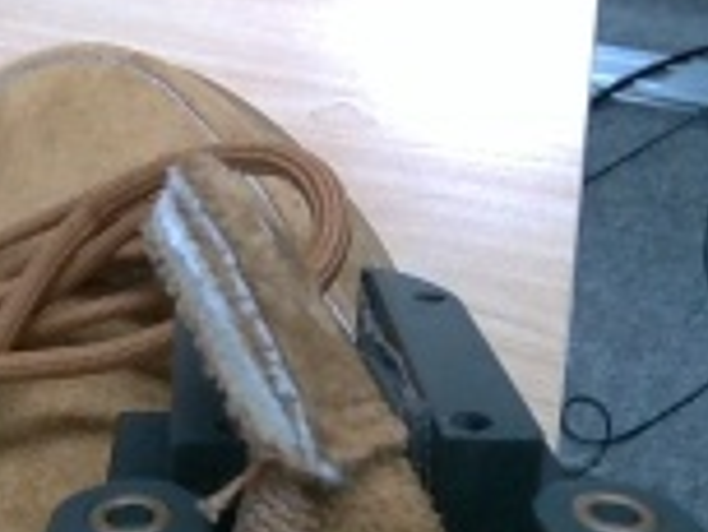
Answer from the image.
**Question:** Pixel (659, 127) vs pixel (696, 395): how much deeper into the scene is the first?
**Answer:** 0.230m.

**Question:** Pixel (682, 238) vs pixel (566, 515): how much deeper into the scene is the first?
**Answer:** 1.114m.

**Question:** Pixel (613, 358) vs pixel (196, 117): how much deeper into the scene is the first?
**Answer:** 0.829m.

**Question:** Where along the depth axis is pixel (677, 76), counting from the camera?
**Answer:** 1.357m.

